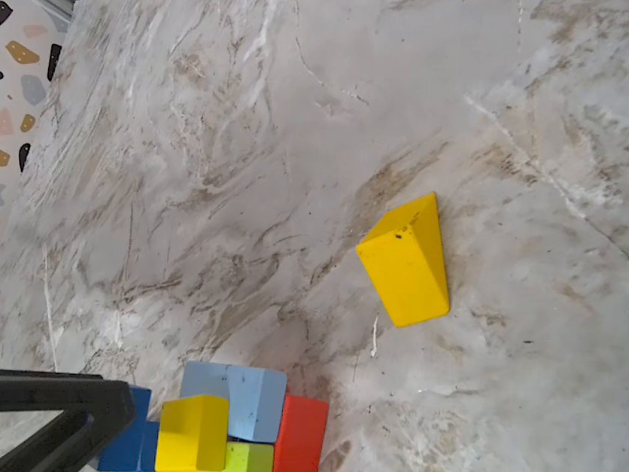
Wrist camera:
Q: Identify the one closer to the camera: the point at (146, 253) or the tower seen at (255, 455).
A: tower seen at (255, 455)
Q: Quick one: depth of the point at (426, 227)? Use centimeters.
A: 22.1
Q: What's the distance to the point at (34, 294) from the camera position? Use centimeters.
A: 55.1
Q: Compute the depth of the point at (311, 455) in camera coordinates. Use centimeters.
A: 23.3
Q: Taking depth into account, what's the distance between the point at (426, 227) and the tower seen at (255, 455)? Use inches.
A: 4.6
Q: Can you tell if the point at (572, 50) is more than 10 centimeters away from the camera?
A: yes
